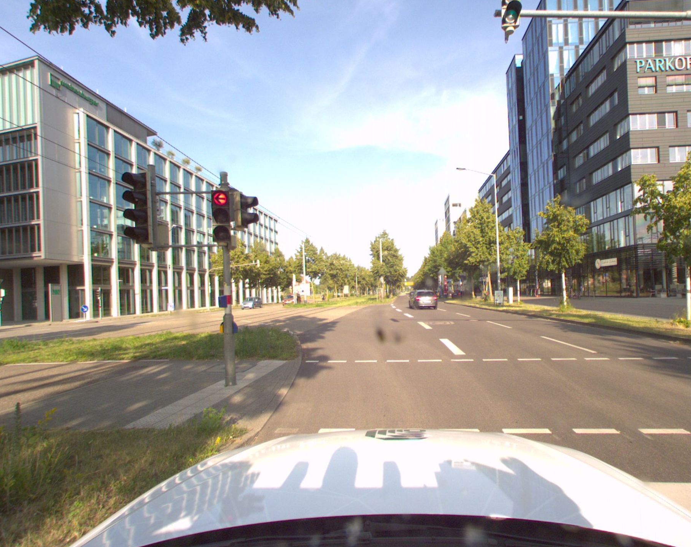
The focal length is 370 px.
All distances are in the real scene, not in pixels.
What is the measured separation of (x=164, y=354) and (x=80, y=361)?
1813 millimetres

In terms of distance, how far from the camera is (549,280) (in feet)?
173

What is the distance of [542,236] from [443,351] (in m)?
13.7

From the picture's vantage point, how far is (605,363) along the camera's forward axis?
6738mm

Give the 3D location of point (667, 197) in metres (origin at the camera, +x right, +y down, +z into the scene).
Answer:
(10.28, -2.41, 10.72)

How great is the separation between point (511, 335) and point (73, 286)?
56191mm

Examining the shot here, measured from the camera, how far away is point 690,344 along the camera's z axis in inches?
331

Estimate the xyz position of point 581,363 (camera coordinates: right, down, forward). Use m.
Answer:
(4.70, 1.75, 6.75)

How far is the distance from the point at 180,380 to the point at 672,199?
546 inches

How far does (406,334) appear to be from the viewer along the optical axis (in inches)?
485

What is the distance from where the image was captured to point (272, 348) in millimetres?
9383

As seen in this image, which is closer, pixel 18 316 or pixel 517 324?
pixel 517 324

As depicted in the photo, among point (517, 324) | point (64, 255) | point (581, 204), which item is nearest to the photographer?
point (517, 324)

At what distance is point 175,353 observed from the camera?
9714mm

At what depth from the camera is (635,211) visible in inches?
463

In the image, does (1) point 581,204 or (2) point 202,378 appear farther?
(1) point 581,204

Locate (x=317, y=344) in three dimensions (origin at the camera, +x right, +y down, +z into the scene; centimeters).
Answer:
(-74, 203, 1080)

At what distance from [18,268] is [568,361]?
210 ft

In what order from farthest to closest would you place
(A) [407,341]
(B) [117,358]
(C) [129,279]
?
1. (C) [129,279]
2. (A) [407,341]
3. (B) [117,358]

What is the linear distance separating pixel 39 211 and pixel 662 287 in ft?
209

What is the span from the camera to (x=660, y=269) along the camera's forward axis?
37.5 metres

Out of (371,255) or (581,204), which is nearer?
(581,204)

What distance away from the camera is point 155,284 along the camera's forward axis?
60.0 m
